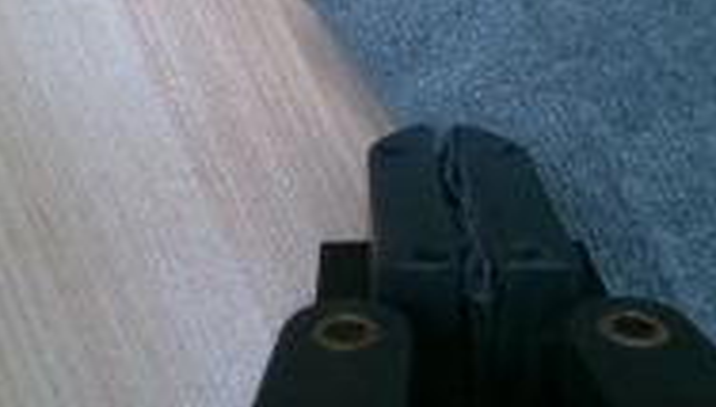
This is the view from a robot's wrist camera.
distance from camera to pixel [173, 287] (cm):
12.5
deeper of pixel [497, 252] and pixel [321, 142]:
pixel [321, 142]
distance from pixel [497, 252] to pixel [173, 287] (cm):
6.4
